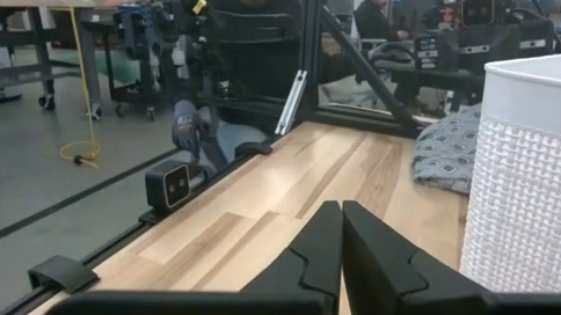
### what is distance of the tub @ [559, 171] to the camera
18.5 cm

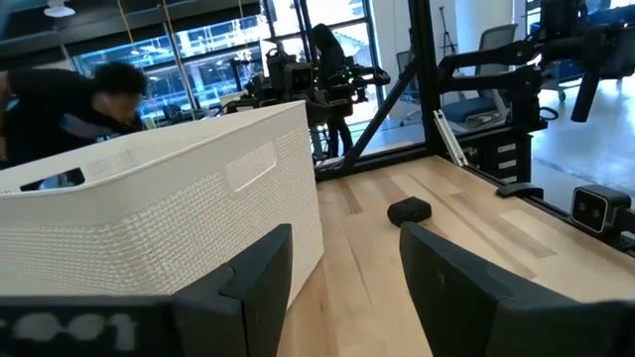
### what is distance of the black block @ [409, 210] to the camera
49.9 cm

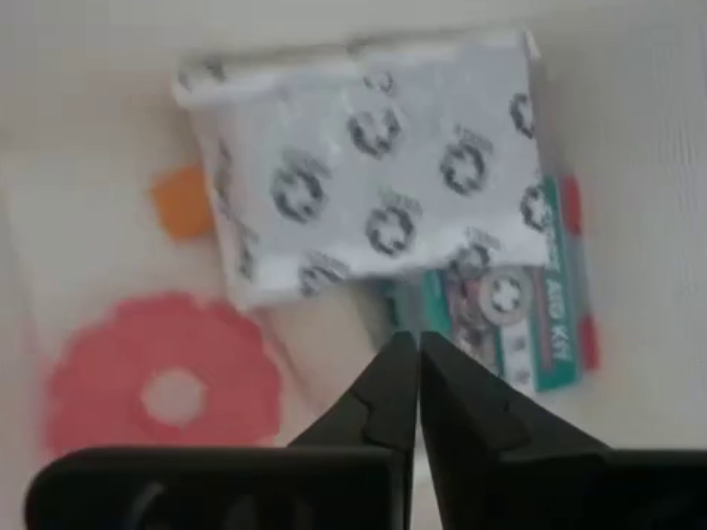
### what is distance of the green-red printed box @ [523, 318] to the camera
28.2 cm

